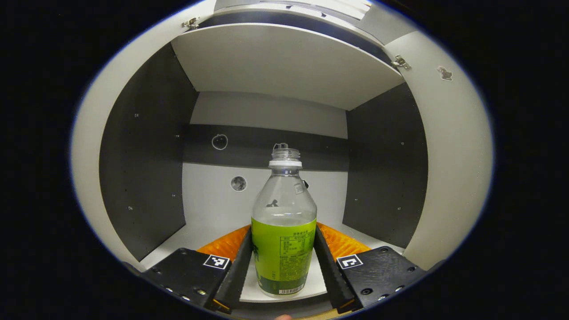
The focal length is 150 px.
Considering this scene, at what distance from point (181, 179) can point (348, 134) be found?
0.495 m

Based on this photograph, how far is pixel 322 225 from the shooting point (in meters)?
0.133

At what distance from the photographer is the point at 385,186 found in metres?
0.266

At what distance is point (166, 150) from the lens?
8.21 inches

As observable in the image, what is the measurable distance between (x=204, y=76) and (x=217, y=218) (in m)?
0.401

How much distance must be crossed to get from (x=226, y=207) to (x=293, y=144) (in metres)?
0.251

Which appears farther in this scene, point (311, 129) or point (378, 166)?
point (311, 129)

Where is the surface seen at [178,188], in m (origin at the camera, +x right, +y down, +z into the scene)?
(-0.264, 0.070, 0.270)

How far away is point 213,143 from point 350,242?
344 millimetres

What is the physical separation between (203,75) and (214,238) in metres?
0.445

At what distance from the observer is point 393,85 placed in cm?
21.4

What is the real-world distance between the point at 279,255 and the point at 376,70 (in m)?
0.364

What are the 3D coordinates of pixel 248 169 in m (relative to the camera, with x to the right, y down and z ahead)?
(-0.094, 0.017, 0.335)

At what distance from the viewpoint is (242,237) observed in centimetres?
11.2

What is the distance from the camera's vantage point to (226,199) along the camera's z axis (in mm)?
323

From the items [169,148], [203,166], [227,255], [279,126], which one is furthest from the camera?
[279,126]

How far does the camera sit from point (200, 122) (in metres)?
0.304

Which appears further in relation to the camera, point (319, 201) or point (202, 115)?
point (319, 201)

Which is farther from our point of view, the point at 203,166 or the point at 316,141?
the point at 316,141

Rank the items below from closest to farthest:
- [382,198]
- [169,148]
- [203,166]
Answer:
[169,148] → [382,198] → [203,166]

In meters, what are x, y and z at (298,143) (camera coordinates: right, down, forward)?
(0.028, -0.057, 0.367)

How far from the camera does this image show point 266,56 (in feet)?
0.636

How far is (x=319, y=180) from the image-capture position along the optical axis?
15.14 inches
